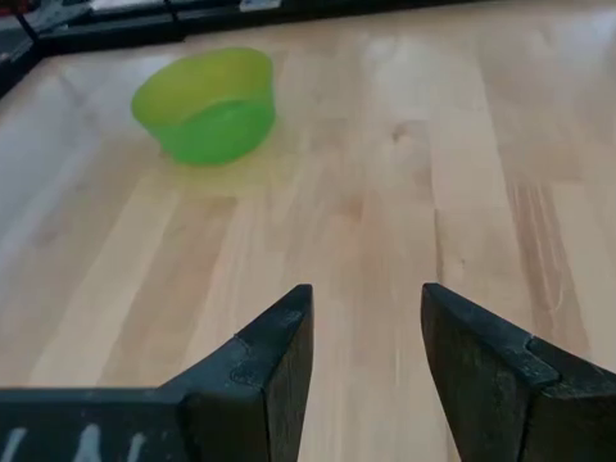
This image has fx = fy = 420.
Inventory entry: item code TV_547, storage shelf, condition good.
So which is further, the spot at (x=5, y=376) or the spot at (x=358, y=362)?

the spot at (x=5, y=376)

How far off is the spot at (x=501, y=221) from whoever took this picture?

approx. 25.0 cm

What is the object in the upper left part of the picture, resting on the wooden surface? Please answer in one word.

Bowl

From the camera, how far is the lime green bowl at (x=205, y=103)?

approx. 39.5 cm

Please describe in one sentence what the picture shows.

A yellow-green bowl sits on a light wooden surface, with the two dark fingers of a gripper visible in the foreground.

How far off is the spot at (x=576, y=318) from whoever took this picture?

approx. 20.2 cm

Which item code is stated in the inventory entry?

TV_547

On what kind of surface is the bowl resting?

A light wooden surface

